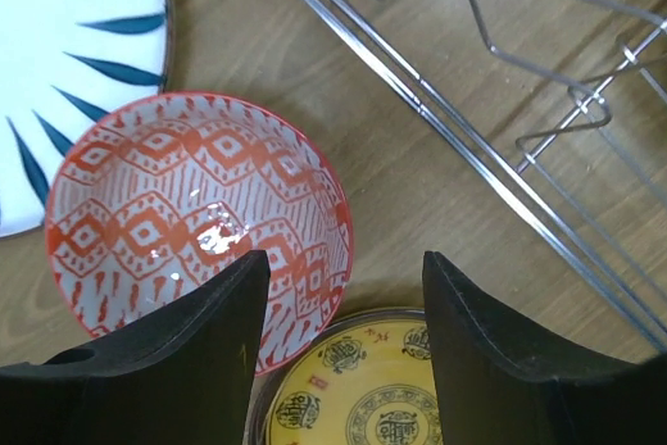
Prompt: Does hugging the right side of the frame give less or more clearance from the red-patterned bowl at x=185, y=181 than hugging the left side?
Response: more

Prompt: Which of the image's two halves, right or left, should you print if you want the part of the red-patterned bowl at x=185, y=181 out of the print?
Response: right

